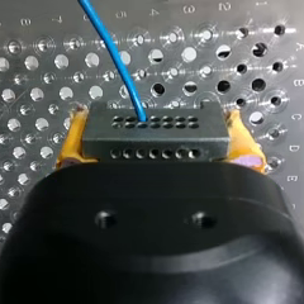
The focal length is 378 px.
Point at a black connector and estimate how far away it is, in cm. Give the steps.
Location: (157, 130)
Opposite edges: (84, 131), (227, 131)
Span in pixels = 227 - 84 = 143 px
Physical span ≈ 4.7 cm
Depth = focal length · physical span / span in pixels = 378 · 4.7 / 143 = 12.4 cm
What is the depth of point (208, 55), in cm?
22.5
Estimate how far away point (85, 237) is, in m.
0.073
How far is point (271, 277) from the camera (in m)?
0.070
